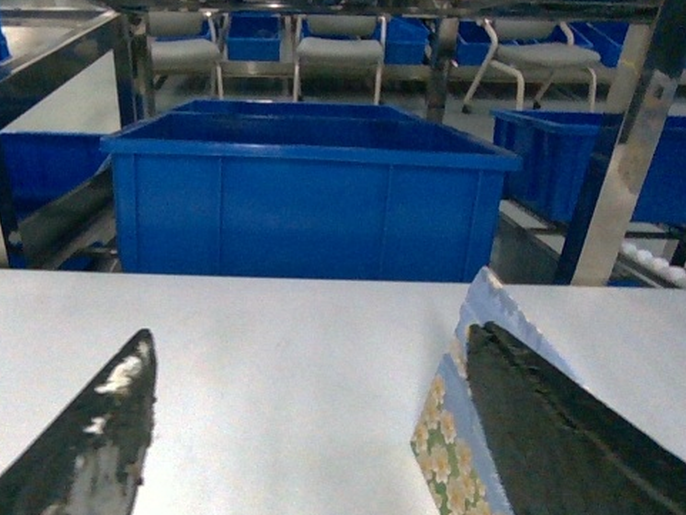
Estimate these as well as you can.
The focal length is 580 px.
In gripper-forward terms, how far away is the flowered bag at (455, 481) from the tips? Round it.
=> About 6 inches, forward only.
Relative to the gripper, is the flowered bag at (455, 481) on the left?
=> No
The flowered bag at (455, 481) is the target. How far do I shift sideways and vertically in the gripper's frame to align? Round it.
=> Shift 4 inches right and 10 inches down.
